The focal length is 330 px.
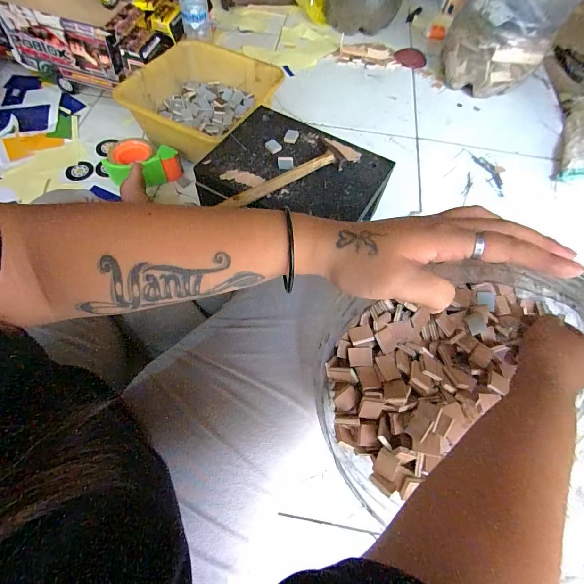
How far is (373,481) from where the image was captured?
317 mm

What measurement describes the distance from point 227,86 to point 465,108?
0.629 meters

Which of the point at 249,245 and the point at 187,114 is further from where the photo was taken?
the point at 187,114

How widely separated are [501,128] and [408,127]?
0.237 metres

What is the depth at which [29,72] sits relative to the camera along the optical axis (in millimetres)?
824

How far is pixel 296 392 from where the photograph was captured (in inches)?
13.10

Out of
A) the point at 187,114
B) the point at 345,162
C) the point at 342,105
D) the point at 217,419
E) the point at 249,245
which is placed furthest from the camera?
the point at 342,105

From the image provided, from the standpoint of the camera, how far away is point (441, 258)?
214mm

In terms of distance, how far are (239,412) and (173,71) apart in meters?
0.775

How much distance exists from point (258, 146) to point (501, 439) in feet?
1.732

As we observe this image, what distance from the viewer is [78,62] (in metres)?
0.715

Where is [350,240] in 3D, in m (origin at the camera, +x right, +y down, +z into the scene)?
(0.037, -0.033, 0.216)

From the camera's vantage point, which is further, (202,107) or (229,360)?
(202,107)

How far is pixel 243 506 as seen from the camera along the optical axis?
30.7cm

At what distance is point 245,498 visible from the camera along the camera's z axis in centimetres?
30.8

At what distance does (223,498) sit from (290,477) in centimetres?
19.6

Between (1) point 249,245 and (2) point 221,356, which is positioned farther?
(2) point 221,356

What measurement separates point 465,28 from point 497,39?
77 millimetres

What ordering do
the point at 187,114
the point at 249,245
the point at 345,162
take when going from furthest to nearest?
the point at 187,114 > the point at 345,162 > the point at 249,245

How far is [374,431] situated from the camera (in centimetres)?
33.3

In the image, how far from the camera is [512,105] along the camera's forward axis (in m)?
0.914

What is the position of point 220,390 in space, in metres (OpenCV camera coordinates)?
(-0.070, 0.096, 0.319)

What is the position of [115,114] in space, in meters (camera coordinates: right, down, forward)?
(-0.423, -0.422, 0.770)
